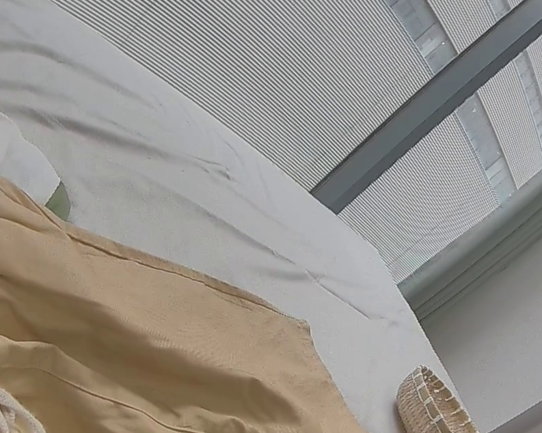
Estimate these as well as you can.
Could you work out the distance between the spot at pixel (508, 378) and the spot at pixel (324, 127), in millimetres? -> About 1535 millimetres apart.
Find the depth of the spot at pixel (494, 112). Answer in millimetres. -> Roughly 1403 millimetres.
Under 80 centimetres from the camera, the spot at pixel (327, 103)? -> No
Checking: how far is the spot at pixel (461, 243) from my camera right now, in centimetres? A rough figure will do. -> 168 centimetres, roughly.
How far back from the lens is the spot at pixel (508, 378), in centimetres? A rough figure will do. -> Looks like 149 centimetres.
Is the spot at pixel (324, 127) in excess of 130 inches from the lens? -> No
